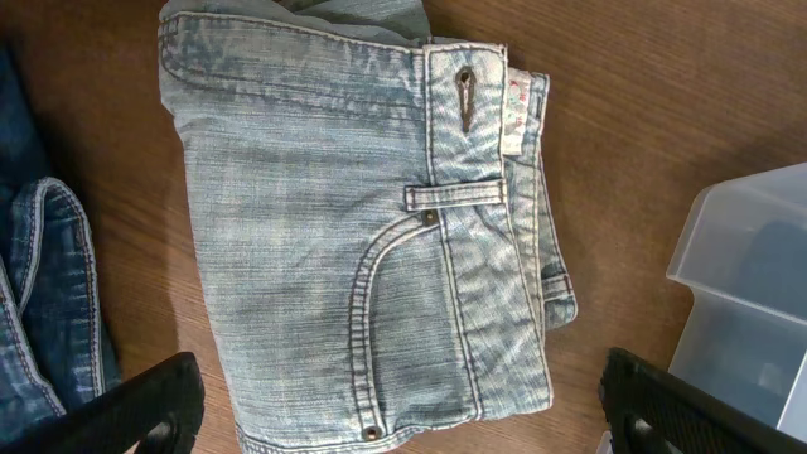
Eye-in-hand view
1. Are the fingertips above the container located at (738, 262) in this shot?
No.
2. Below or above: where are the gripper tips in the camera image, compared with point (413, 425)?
The gripper tips appear above point (413, 425) in the camera image.
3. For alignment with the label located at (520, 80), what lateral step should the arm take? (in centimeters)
Something like 6.3cm right.
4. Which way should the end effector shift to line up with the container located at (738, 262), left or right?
It's right for the container located at (738, 262).
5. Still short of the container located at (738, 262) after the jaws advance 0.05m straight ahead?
Yes
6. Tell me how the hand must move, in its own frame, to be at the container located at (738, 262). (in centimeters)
Shift 17.0cm right, 3.4cm down and 10.7cm forward.
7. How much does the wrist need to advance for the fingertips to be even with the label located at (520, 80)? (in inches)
Roughly 6.4in ahead of the tips.
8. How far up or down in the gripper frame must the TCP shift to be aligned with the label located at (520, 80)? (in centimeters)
Move the gripper 4.7cm up.
